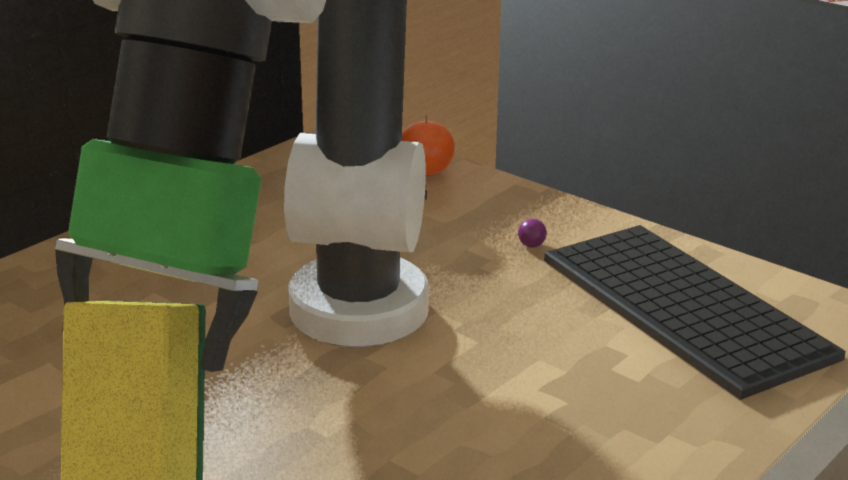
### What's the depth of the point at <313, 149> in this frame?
About 1.20 m

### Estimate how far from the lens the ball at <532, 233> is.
About 1.40 m

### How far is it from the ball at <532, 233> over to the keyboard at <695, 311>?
About 0.21 m

